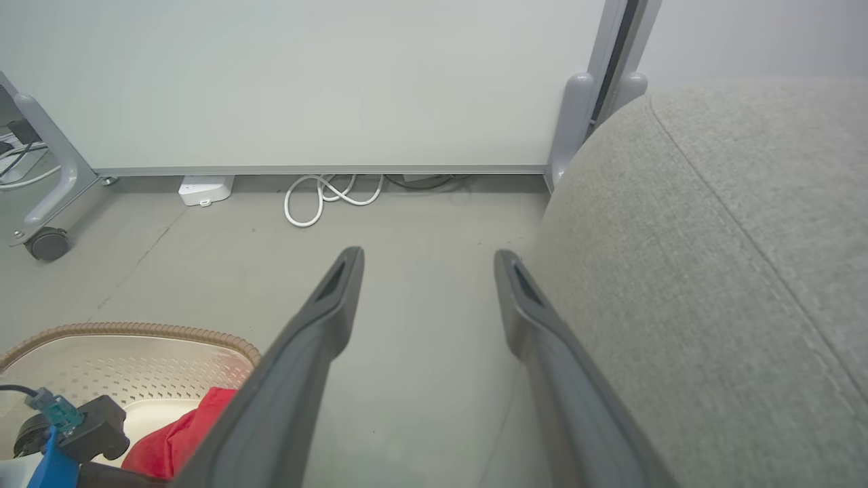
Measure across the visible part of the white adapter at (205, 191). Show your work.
Real size ≈ 10.1 cm
Opposite edges: (178, 191), (230, 191)
Size in pixels = 230 − 178 = 52 px
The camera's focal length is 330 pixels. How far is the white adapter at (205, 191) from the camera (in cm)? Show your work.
Distance from the camera = focal length × real size / size in pixels = 330 × 10.1 / 52 = 64.1 cm
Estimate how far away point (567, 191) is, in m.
0.27
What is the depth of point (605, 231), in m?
0.20
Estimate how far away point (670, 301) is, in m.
0.14
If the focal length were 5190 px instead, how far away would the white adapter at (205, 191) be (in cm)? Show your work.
Distance from the camera = focal length × real size / size in pixels = 5190 × 10.1 / 52 = 1008.1 cm
